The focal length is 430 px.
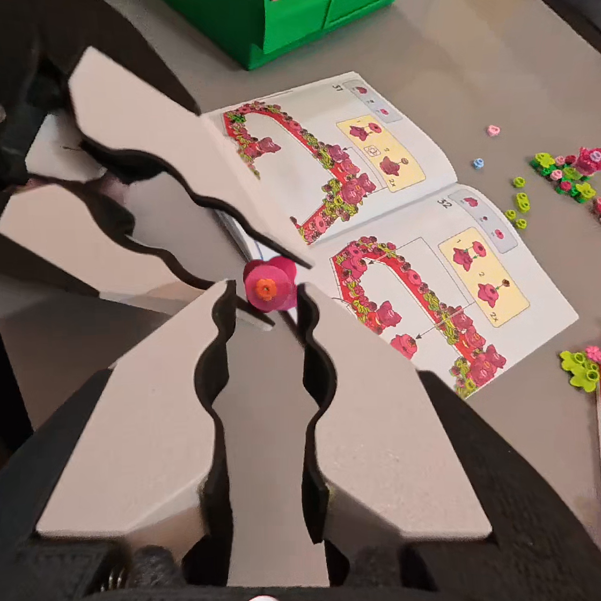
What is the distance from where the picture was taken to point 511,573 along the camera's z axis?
5.9cm

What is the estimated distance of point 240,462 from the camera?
0.664 ft

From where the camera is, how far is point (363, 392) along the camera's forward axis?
89 mm

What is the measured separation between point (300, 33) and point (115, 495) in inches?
13.43

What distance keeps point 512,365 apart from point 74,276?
239 mm

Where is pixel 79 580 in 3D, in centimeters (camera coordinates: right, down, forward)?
(-3.0, 3.8, 5.4)

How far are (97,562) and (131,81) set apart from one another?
13.8 centimetres

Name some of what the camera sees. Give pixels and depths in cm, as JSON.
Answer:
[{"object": "instruction booklet", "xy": [394, 233], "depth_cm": 28.5}]

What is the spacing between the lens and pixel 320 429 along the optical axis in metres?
0.08

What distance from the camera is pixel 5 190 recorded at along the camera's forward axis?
0.15 metres

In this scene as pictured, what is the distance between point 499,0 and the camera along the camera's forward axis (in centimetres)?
47.1

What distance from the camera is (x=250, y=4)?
29.2 centimetres

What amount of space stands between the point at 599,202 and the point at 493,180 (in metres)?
0.08

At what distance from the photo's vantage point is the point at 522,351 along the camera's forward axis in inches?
10.63

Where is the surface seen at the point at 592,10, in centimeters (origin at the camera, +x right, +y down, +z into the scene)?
(30.3, -30.0, 49.9)
